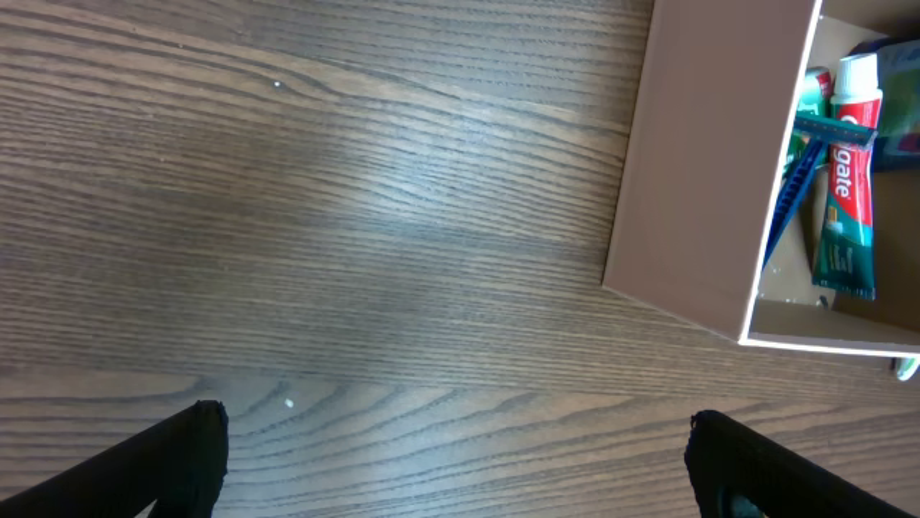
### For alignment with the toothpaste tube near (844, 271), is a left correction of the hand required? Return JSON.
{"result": false}

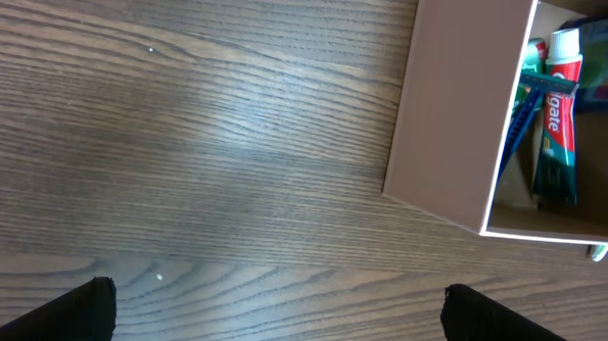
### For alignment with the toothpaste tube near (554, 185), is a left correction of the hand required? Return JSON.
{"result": false}

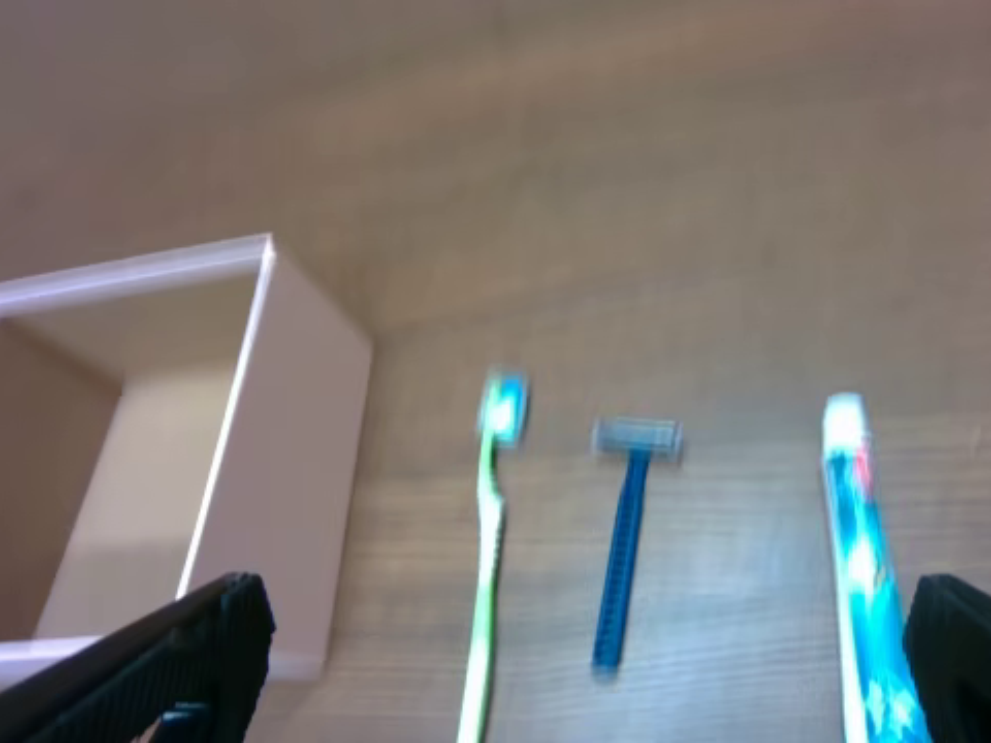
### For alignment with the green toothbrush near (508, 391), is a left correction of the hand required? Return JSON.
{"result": true}

